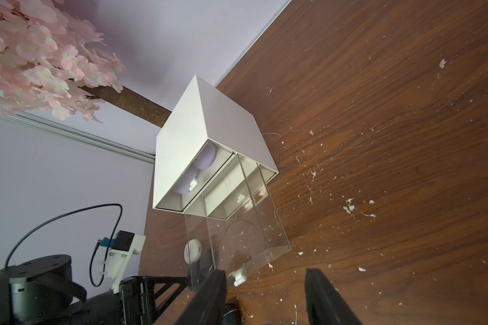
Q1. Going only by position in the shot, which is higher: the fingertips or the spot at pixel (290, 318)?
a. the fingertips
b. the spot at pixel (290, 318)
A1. a. the fingertips

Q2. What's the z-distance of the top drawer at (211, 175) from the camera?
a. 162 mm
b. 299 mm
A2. b. 299 mm

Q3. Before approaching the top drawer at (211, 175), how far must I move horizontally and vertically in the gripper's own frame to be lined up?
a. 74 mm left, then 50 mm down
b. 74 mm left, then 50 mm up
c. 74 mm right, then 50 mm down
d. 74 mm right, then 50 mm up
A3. a. 74 mm left, then 50 mm down

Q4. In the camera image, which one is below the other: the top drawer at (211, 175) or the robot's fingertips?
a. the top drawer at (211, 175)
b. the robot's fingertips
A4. b. the robot's fingertips

